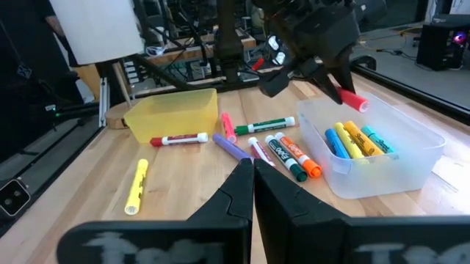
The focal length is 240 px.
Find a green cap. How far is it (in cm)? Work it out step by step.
Position in the image: (299, 173)
Edge pixels: (293, 164), (304, 180)
Apparent span = √((304 - 293)² + (180 - 164)²) = 19 px
Real span ≈ 2.7 cm
Depth = focal length × real span / apparent span = 240 × 2.7 / 19 = 34.1 cm
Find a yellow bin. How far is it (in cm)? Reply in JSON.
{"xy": [175, 114], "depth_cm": 47.6}
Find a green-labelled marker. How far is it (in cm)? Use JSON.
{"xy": [277, 149], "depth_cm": 38.5}
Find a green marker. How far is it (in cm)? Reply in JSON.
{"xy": [286, 122], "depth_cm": 47.6}
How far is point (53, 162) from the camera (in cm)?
234.9
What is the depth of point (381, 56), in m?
3.774
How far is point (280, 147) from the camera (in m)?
0.386
